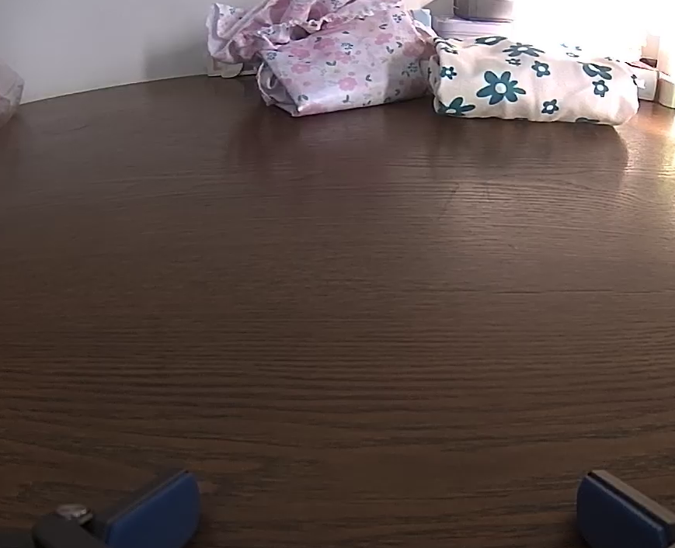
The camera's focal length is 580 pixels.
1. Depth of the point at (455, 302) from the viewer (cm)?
23.5 cm
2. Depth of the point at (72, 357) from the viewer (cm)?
21.7 cm
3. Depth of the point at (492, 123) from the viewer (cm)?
44.0 cm
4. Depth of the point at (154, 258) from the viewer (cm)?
28.0 cm
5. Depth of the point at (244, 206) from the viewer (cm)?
32.3 cm
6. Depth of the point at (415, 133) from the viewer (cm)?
41.8 cm
